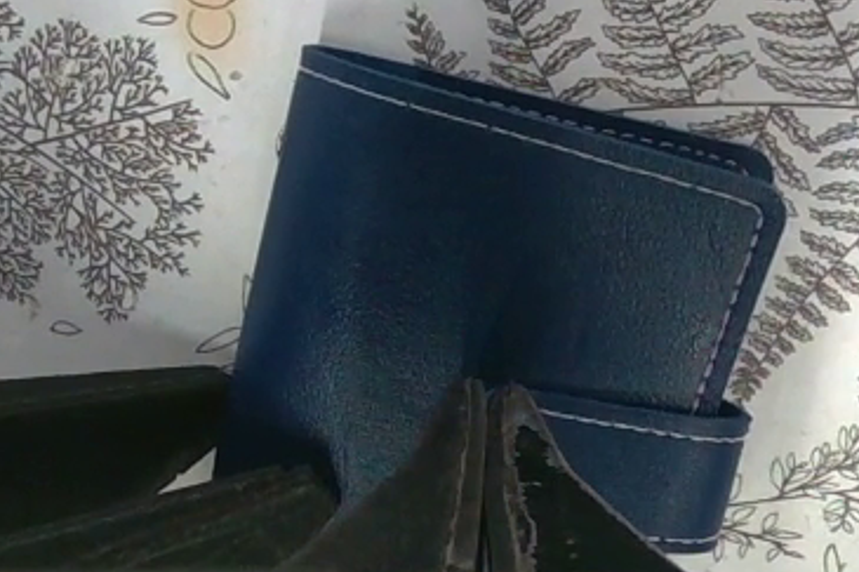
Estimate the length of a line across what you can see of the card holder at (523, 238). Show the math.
Real span: about 7.6 cm
Opposite edges: (259, 256), (733, 359)
Span in pixels = sqrt((733 - 259)^2 + (359 - 256)^2) = 485 px
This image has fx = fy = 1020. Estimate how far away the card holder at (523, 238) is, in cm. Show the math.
Depth = focal length * real span / span in pixels = 1020 * 7.6 / 485 = 16.0 cm
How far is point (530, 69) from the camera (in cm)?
16.3
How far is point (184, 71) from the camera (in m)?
0.171
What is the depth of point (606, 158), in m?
0.147
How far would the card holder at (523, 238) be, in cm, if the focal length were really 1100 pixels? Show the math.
Depth = focal length * real span / span in pixels = 1100 * 7.6 / 485 = 17.2 cm
